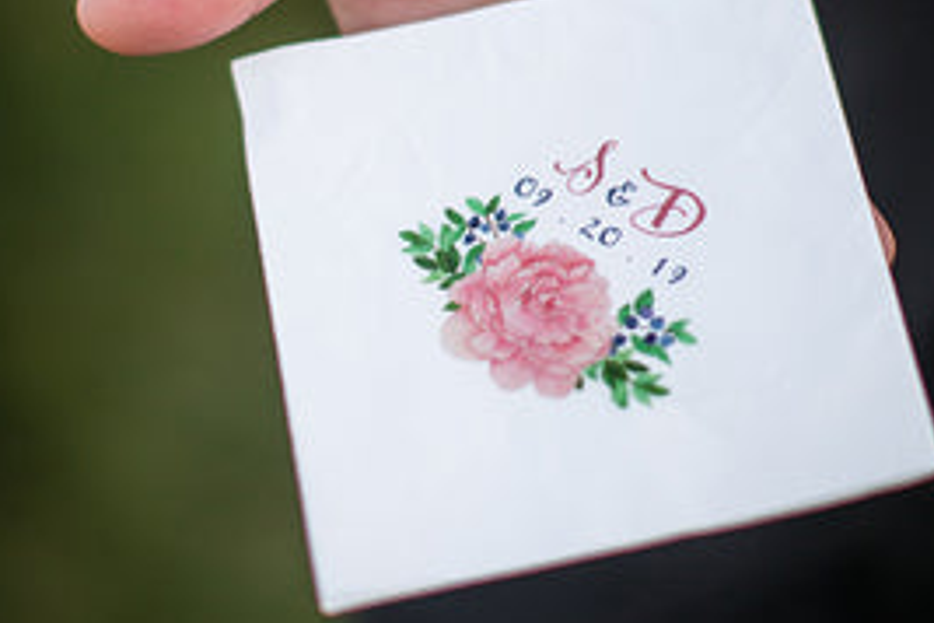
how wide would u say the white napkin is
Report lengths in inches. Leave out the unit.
4.9

